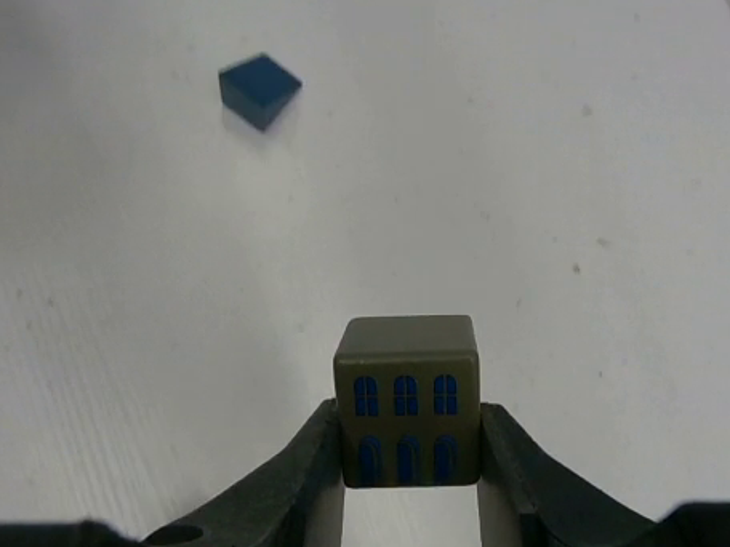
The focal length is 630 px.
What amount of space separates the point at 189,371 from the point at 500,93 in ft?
0.829

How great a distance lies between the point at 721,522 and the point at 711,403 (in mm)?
428

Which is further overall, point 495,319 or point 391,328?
point 495,319

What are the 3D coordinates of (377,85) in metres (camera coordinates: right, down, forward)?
(0.008, -0.113, 0.391)

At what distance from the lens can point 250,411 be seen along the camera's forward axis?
1.163 feet

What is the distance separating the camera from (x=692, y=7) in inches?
17.05

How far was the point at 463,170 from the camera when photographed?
1.285 ft

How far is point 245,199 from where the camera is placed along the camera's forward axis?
0.370 m

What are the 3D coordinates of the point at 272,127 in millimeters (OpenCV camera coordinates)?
(-52, -84, 378)

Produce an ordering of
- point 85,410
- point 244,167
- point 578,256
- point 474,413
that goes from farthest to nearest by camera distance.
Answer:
point 578,256, point 244,167, point 85,410, point 474,413

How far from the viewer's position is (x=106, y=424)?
0.343 m

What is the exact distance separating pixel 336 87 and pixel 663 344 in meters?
0.265

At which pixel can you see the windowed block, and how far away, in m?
[407, 386], 0.125 m

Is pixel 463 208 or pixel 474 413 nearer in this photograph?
pixel 474 413

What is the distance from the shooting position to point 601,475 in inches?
14.93

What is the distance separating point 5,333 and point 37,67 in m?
0.144

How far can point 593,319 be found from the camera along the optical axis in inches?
15.43

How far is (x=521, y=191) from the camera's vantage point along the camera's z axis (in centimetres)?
39.5
